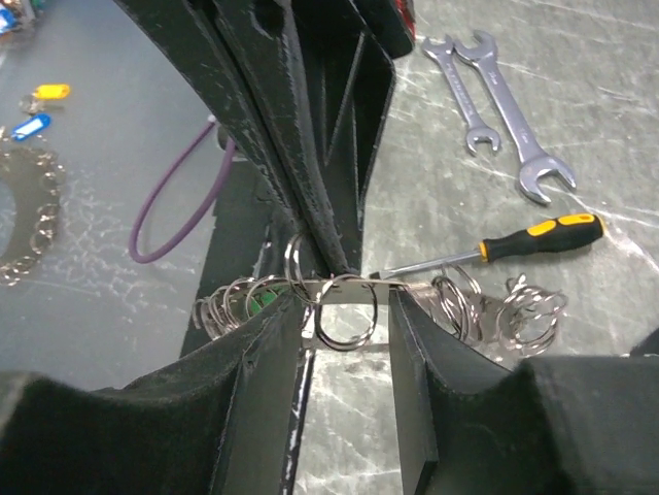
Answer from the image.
Prompt: Which is nearer to us in this shot, point (147, 76) or point (319, 288)?
Response: Point (319, 288).

Prompt: Which is nearer to us in this shot, point (395, 32) or point (524, 22)?
Response: Point (395, 32).

Prompt: Which is nearer to us in this shot, point (321, 446) or point (366, 52)?
Response: Point (366, 52).

Prompt: Depth estimate for point (653, 454), please. I need it in centimetres. No need to be exact.
Response: About 3 cm.

Prompt: How far do you reckon point (147, 76) is from point (653, 454)? I need it in centimetres. No need to be exact.
Response: About 63 cm.

Prompt: In the actual world, point (321, 446) is how far from point (366, 52)? I need it in centimetres. No need to be exact.
Response: About 30 cm.

